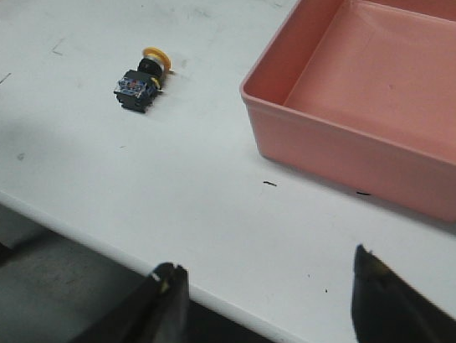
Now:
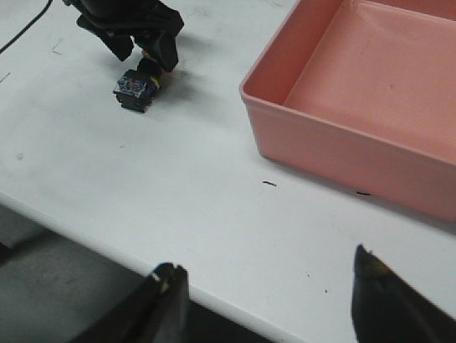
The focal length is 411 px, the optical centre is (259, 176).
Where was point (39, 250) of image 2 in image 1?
[39, 250]
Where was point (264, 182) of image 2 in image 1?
[265, 182]
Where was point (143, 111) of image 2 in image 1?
[143, 111]
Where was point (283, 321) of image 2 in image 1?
[283, 321]
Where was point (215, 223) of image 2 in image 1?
[215, 223]
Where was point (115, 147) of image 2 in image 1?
[116, 147]
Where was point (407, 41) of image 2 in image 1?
[407, 41]
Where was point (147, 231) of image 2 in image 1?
[148, 230]
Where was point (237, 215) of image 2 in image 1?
[237, 215]
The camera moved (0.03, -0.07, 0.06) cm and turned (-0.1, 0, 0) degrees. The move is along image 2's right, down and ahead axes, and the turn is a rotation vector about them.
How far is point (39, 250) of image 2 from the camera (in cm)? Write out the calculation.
Match in image 1: (39, 250)
Lens distortion: small
With the camera's turn undone = (39, 250) rotated by (0.1, 0, 0) degrees = (39, 249)
Shift in y = 249 - 250 = -1 px, too small to triangulate
Depth by eye ≈ 124.1 cm
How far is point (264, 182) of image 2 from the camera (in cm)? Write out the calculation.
Match in image 1: (265, 182)
Lens distortion: small
With the camera's turn undone = (265, 182) rotated by (0.1, 0, 0) degrees = (265, 181)
Shift in x = 265 - 264 = 1 px, too small to triangulate
Depth by eye ≈ 44.0 cm
